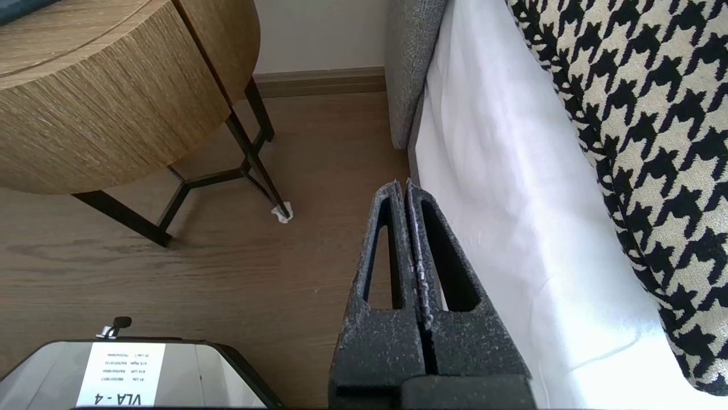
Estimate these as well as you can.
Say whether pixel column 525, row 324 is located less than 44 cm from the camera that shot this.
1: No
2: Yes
2
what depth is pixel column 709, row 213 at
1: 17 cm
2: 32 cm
1
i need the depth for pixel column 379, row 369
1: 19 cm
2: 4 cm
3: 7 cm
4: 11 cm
3
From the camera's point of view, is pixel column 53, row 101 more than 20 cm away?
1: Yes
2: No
1
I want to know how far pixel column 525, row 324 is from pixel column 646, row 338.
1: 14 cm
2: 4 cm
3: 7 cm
3
